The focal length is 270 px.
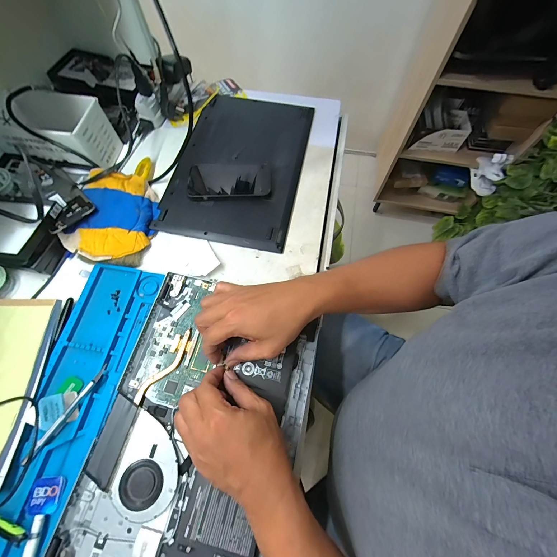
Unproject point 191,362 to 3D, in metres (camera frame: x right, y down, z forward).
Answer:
(-0.118, 0.113, 0.367)

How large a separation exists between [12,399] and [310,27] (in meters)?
1.30

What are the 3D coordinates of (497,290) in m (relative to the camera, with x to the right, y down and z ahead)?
(0.206, 0.011, 0.256)

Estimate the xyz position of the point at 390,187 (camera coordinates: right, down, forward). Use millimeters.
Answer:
(509, -415, 1235)

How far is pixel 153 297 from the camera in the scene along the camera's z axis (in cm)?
42.8

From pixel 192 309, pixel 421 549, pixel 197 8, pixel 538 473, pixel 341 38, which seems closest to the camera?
pixel 538 473

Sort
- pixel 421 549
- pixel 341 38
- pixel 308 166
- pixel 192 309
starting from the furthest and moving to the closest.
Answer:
pixel 341 38 → pixel 308 166 → pixel 192 309 → pixel 421 549

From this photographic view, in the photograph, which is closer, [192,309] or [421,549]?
[421,549]

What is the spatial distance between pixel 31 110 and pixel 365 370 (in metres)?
0.81

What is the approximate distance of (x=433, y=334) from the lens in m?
0.29

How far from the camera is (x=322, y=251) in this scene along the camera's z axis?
0.47 metres

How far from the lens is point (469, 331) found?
0.25 meters

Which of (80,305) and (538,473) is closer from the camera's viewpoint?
(538,473)

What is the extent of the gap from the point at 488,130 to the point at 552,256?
3.132ft

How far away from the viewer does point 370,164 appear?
1538 mm

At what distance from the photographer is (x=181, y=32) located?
4.339ft

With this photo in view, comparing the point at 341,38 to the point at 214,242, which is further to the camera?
the point at 341,38

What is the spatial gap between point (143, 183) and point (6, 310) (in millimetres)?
288

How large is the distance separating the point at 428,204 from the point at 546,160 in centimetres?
44.7

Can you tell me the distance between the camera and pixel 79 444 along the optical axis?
0.34 m

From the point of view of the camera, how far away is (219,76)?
56.88 inches

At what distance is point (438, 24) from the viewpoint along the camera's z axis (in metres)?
0.74

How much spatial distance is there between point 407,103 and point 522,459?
1.24 meters
